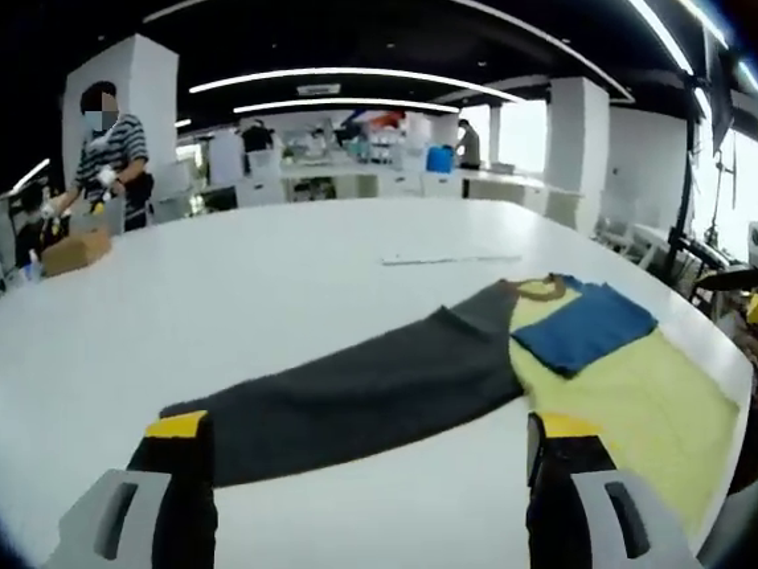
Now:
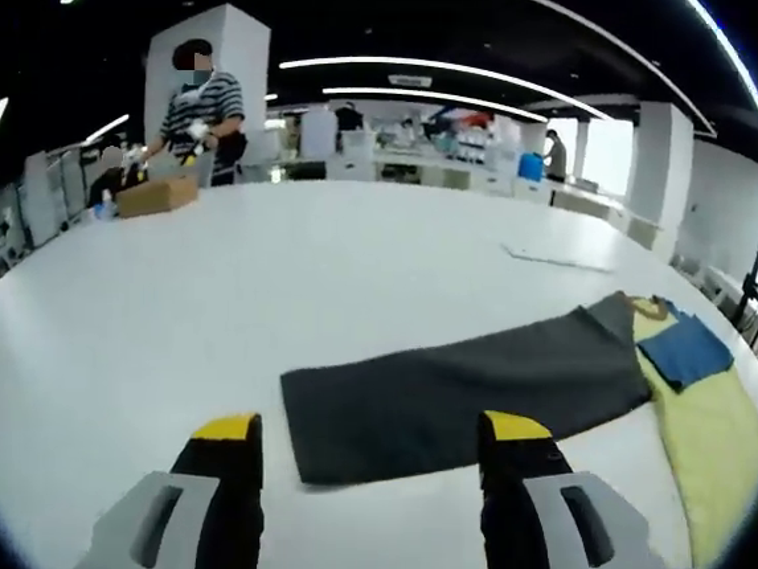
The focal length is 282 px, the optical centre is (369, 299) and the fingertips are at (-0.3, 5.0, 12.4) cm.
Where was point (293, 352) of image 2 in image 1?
[191, 380]
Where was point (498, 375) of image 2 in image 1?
[329, 392]
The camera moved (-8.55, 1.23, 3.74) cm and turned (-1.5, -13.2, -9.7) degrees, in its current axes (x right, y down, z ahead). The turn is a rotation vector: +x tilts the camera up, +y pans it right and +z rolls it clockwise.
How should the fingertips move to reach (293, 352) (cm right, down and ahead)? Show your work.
Match in image 1: (191, 380)
Lens distortion: too large to triangulate
Estimated depth ≈ 21.1 cm
Right of the camera ≈ -6.0 cm
Down from the camera ≈ 4.2 cm
Offset = (right, down, depth) - fingertips = (-6.0, 4.2, 21.1) - (-0.3, 5.0, 12.4) = (-5.7, -0.8, 8.7) cm
If I closed now, would that point be between the fingertips? no
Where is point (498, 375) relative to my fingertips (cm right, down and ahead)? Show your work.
Match in image 1: (329, 392)
Lens distortion: too large to triangulate
Estimated depth ≈ 19.1 cm
Right of the camera ≈ 9.7 cm
Down from the camera ≈ 5.7 cm
Offset = (right, down, depth) - fingertips = (9.7, 5.7, 19.1) - (-0.3, 5.0, 12.4) = (10.0, 0.7, 6.7) cm
If I closed now, would that point be between the fingertips? no
